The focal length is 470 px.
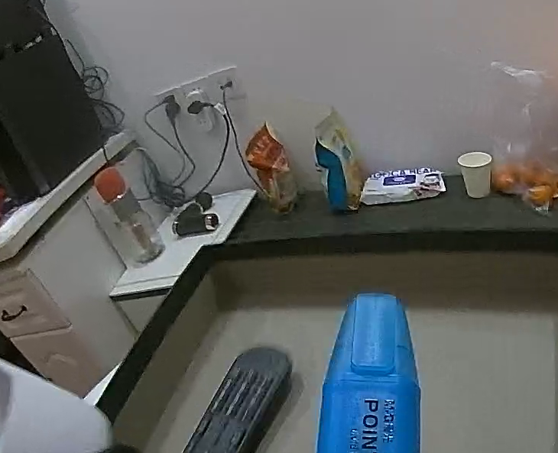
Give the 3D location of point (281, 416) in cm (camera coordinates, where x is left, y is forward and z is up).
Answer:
(0.0, 28.2, -11.9)

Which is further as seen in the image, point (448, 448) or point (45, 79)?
point (45, 79)

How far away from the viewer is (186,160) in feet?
4.36

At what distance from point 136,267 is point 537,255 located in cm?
108.0

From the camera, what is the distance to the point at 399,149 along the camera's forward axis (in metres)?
1.13

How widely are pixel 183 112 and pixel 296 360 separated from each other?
3.444 ft

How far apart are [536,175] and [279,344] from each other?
0.84 meters

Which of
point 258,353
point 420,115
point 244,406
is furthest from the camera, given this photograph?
point 420,115

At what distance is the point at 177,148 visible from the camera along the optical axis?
1.31 metres

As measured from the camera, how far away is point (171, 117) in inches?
49.80

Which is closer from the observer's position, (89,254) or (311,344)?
(311,344)

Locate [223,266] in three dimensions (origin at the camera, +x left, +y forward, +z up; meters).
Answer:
(0.046, 0.391, -0.032)

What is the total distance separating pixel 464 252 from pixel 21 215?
41.37 inches

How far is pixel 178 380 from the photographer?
0.34 m

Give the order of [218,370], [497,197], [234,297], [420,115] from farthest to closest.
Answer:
[420,115] → [497,197] → [234,297] → [218,370]

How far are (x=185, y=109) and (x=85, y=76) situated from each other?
1.122 ft

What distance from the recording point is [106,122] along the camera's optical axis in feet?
4.30

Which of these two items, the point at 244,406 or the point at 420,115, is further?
the point at 420,115

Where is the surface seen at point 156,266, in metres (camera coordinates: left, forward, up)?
(0.308, 1.161, -0.089)

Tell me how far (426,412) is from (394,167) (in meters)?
0.97

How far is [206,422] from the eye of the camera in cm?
27.8

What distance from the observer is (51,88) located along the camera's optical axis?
1.11m

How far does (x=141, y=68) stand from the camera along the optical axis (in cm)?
122.5
